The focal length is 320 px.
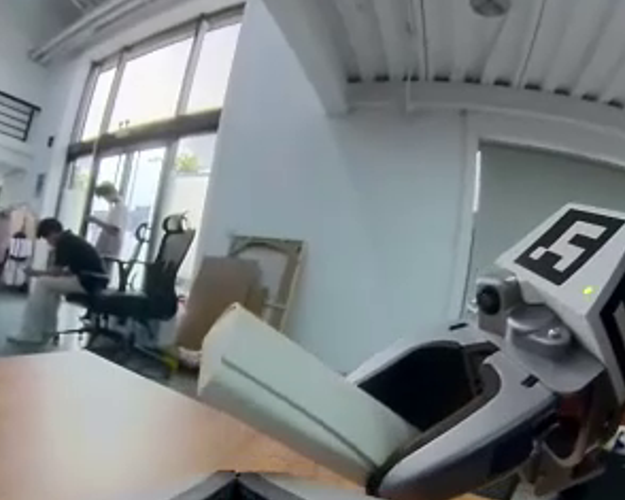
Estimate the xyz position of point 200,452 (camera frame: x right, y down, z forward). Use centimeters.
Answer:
(-15.3, 29.5, 38.8)

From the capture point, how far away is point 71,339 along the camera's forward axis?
209.1cm

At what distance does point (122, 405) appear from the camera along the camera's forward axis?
0.46 metres

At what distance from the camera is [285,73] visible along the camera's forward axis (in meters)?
3.10

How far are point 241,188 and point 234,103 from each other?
3.197 feet

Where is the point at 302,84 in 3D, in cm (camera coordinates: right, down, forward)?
(-4.0, -157.5, 302.7)

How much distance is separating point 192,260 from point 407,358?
313.5 cm

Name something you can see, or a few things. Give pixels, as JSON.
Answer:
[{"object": "tall windows", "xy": [149, 167]}]

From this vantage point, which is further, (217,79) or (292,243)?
(217,79)

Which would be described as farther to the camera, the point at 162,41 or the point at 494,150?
the point at 162,41

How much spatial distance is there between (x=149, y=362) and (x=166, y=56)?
4.36 meters

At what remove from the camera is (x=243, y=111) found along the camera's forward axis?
313.9 cm

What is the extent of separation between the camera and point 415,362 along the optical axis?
20.9 centimetres

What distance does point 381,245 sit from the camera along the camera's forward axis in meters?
2.55

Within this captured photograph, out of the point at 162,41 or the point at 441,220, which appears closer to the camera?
the point at 441,220

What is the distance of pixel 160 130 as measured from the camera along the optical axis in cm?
376.1

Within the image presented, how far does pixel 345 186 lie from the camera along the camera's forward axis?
2720 millimetres

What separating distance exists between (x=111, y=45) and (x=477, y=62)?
17.476 ft
